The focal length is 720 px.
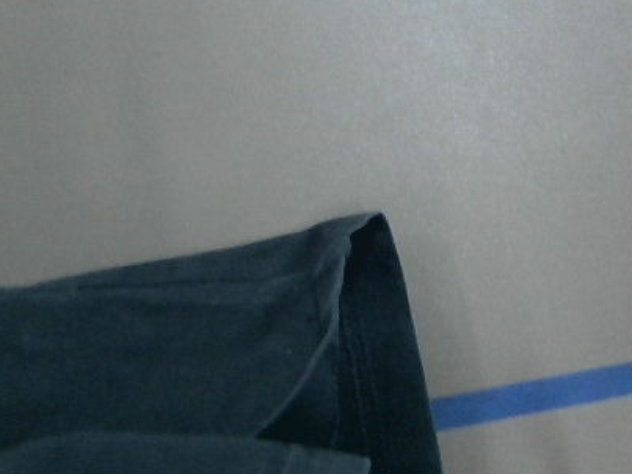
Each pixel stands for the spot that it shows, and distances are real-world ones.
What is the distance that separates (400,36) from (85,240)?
131mm

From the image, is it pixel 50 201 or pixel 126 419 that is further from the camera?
pixel 50 201

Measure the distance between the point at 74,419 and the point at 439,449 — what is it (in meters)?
0.111

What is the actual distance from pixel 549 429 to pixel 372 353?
6.0 cm

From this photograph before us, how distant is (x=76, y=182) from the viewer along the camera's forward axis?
0.253m

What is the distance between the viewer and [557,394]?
0.230m

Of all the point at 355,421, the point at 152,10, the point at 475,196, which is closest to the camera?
the point at 355,421

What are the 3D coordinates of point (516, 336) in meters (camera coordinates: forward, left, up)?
(0.234, -0.065, -0.032)

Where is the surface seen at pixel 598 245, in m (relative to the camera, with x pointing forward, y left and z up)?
(0.240, -0.095, -0.003)

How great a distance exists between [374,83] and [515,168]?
0.058 meters

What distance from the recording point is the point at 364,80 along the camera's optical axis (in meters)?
0.257

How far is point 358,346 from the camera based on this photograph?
0.229 m

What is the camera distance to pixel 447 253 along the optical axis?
0.792ft

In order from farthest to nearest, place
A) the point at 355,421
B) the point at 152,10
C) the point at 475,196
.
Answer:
the point at 152,10, the point at 475,196, the point at 355,421

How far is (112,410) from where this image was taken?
9.05 inches

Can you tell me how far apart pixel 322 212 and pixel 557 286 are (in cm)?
8.2

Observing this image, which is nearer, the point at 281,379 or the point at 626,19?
the point at 281,379

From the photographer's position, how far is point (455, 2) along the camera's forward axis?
263 millimetres

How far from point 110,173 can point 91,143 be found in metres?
0.013

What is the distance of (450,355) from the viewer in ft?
0.768

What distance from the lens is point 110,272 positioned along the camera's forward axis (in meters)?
0.243

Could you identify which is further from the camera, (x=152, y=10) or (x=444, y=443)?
(x=152, y=10)

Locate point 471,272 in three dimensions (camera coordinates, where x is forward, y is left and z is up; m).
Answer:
(0.240, -0.052, -0.012)
